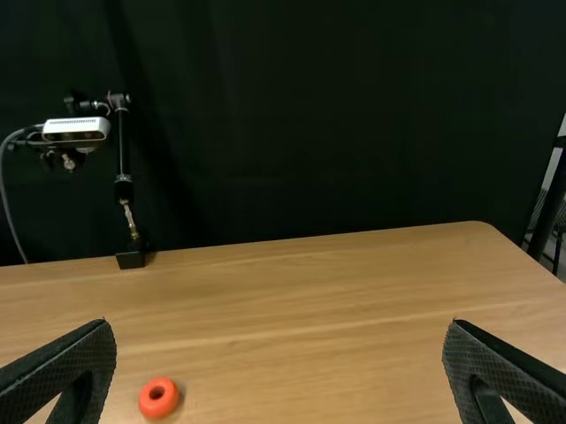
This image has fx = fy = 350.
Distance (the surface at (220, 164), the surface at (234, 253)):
7.7 inches
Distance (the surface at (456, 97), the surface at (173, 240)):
26.4 inches
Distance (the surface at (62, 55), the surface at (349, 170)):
23.2 inches
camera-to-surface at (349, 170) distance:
28.6 inches
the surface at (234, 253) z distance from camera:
25.3 inches
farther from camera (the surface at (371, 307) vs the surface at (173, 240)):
The surface at (173, 240)
